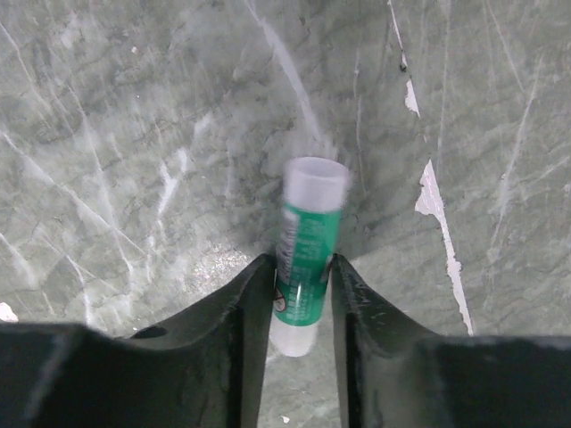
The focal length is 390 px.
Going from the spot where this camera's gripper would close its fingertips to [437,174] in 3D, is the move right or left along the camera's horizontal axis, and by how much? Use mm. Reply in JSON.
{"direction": "right", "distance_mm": 49}

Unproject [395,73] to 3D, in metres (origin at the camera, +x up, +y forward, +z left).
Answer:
(0.045, 0.120, -0.035)

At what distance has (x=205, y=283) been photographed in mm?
159

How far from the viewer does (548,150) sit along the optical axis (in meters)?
0.130

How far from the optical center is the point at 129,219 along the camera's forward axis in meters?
0.146

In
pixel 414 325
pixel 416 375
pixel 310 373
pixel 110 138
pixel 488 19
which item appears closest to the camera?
pixel 416 375

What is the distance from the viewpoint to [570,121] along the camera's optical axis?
0.125 meters

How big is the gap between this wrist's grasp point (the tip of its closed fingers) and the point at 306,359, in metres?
0.057

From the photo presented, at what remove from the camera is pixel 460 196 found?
13.9 centimetres

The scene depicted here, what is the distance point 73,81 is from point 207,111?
0.135ft

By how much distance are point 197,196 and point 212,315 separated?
0.063 metres

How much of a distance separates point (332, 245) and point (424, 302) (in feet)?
0.189

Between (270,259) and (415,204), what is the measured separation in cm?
5.7

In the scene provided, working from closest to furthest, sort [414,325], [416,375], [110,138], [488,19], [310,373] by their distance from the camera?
[416,375] < [414,325] < [488,19] < [110,138] < [310,373]

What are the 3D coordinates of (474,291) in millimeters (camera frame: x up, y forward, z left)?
(-33, 158, -81)

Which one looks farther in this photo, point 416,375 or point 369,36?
point 369,36

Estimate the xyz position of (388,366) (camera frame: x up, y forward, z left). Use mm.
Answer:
(-18, 43, -12)

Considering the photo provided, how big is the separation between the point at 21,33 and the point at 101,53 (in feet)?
0.073

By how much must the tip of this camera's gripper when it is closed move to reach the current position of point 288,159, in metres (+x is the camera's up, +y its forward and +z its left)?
(0.037, -0.015, 0.005)

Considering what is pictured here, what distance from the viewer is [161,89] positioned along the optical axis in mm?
125

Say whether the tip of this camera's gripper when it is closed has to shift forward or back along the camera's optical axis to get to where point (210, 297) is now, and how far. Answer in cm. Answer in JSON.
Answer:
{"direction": "back", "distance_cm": 4.9}

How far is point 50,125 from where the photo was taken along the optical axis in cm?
13.1

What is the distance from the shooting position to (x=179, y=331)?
3.06 inches

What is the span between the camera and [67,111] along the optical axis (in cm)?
12.9

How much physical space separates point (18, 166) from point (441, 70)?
0.145 metres

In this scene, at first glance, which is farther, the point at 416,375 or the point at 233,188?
the point at 233,188

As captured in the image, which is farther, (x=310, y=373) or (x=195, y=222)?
(x=310, y=373)
